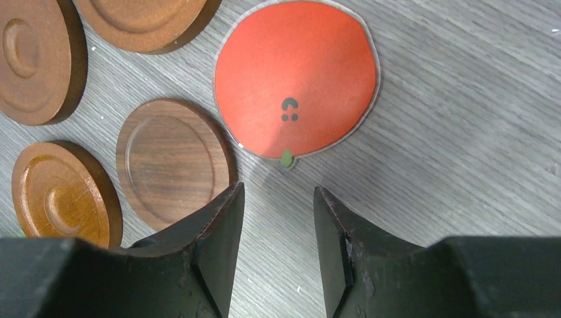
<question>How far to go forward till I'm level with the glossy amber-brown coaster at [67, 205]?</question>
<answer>3.0 cm</answer>
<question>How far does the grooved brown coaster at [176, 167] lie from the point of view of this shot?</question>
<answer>17.7 cm</answer>
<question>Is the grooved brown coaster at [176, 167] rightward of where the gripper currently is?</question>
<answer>No</answer>
